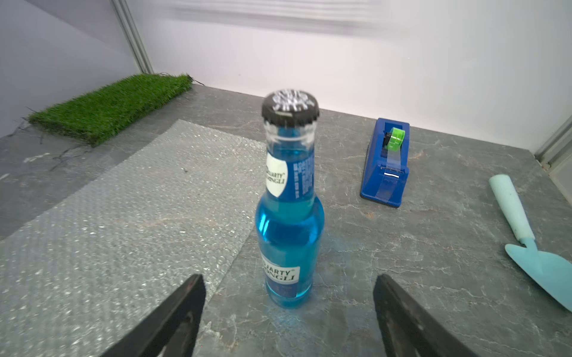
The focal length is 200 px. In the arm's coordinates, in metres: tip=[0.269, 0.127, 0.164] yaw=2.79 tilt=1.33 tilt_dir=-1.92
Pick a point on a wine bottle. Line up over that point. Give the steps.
Wine bottle: pixel (289, 234)
Spot straight below the gripper: below the image
Error right in the image: about 0.001 m
Error up in the image: about 0.040 m
Image right, in the arm's axes = (cos(yaw), sin(yaw)) = (cos(2.79), sin(2.79)) = (-0.939, 0.344)
Image up, in the arm's axes = (-sin(yaw), cos(yaw)) = (-0.344, -0.939)
Move = error right * image right + error up * image up = 0.001 * (-0.939, 0.344) + 0.040 * (-0.344, -0.939) = (-0.015, -0.037) m
Goal = tip + move = (0.269, 0.127) + (-0.015, -0.037) = (0.254, 0.090) m
Length of the move = sqrt((-0.015)^2 + (-0.037)^2) = 0.040 m
Lined up before moving (within 0.02 m)? 0.040 >= 0.02, so no
